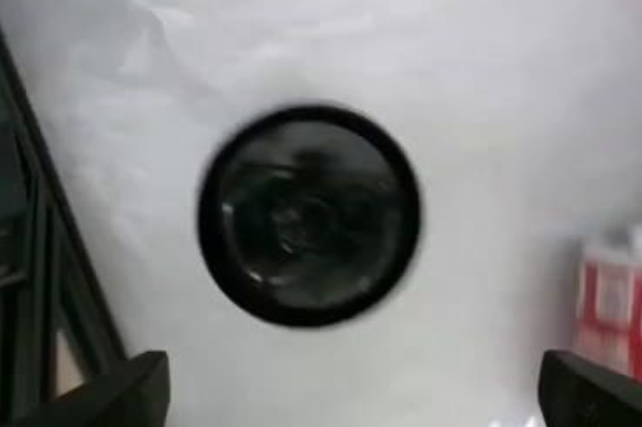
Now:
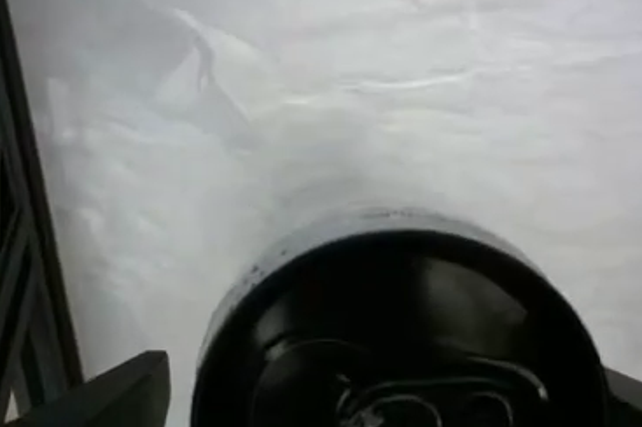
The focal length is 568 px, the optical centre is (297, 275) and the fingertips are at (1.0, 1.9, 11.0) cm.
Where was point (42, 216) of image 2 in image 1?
[54, 178]
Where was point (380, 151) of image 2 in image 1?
[313, 83]
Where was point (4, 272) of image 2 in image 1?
[36, 218]
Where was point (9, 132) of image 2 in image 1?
[17, 115]
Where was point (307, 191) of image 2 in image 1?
[255, 118]
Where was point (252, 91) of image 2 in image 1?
[200, 50]
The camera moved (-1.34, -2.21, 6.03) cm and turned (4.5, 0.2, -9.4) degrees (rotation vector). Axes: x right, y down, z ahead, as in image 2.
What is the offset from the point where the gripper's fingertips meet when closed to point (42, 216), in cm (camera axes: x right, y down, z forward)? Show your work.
Match in image 1: (54, 178)
Lens distortion: small
Corrected for the turn = (54, 178) rotated by (-4.5, -0.2, 9.4) degrees = (70, 185)
Shift in y = 185 - 216 = -31 px
Pixels from centre = 185 - 275 = -90 px
Depth = (focal length * move down - pixels from centre * move ahead) / shift = (568 * (-2.21) - (-90) * 6.03) / (-31) = (-1255.28 - (-542.7)) / (-31) = -712.58 / (-31) = 23.0 cm
Right of the camera = (x - centre x) * depth / focal length = (42 - 297) * 23.0 / 568 = -10.3 cm
Down from the camera = (y - centre y) * depth / focal length = (216 - 275) * 23.0 / 568 = -2.4 cm
Offset = (right, down, depth) - fingertips = (-10.3, -2.4, 23.0) - (1.0, 1.9, 11.0) = (-11.3, -4.3, 12.0) cm
If I closed now, would that point be between the fingertips? no
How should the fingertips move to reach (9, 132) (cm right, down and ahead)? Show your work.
Match in image 1: (17, 115)
Lens distortion: small
Corrected for the turn = (17, 115) rotated by (-4.5, -0.2, 9.4) degrees = (46, 119)
Shift in x = 46 - 9 = 37 px
Pixels from centre = 46 - 297 = -251 px
Depth = (focal length * move right - pixels from centre * move ahead) / shift = (568 * (-1.34) - (-251) * 6.03) / 37 = (-761.12 - (-1513.53)) / 37 = 752.41 / 37 = 20.3 cm
Right of the camera = (x - centre x) * depth / focal length = (9 - 297) * 20.3 / 568 = -10.3 cm
Down from the camera = (y - centre y) * depth / focal length = (132 - 275) * 20.3 / 568 = -5.1 cm
Offset = (right, down, depth) - fingertips = (-10.3, -5.1, 20.3) - (1.0, 1.9, 11.0) = (-11.3, -7.0, 9.3) cm
If I closed now, would that point be between the fingertips? no
